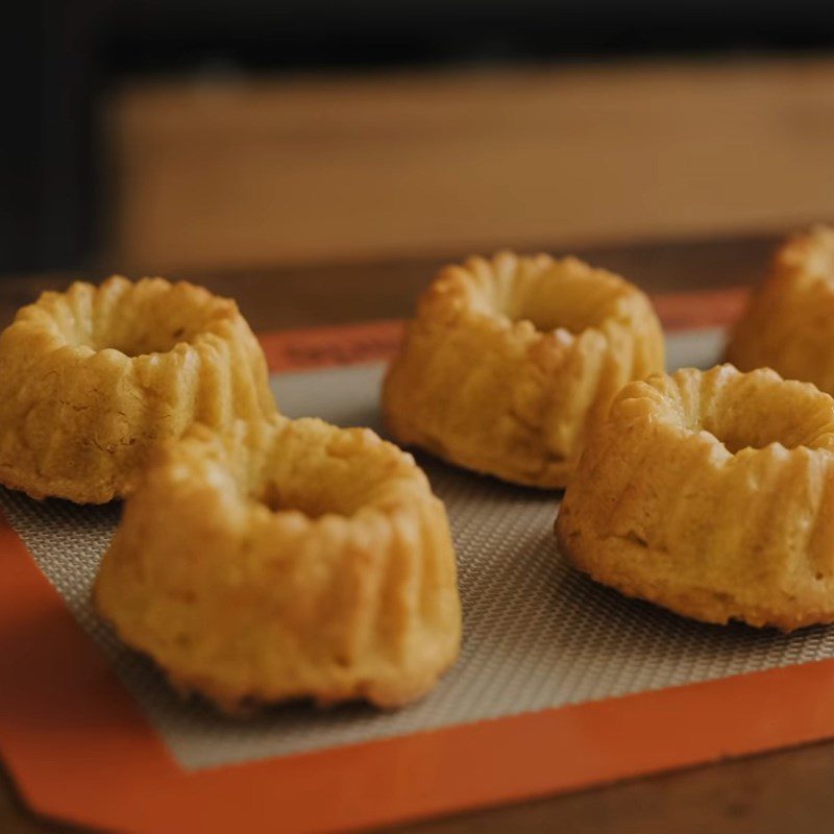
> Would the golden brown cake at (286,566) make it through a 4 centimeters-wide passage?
No.
